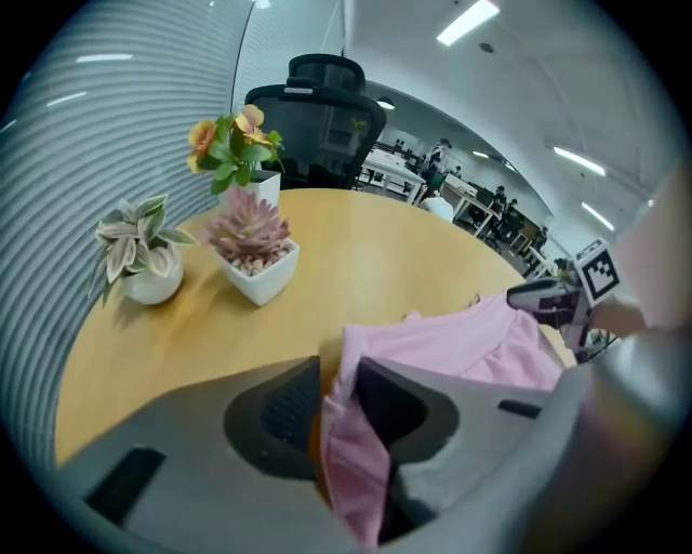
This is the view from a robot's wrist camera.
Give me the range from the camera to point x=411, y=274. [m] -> Looks like 0.218 metres.
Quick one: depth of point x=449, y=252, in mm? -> Close to 311 millimetres.
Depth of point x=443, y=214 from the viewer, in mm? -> The depth is 1465 millimetres.
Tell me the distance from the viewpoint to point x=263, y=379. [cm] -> 6.5 centimetres or so.
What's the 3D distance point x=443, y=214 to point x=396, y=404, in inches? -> Just about 73.5 inches.
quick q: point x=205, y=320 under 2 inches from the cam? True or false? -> false
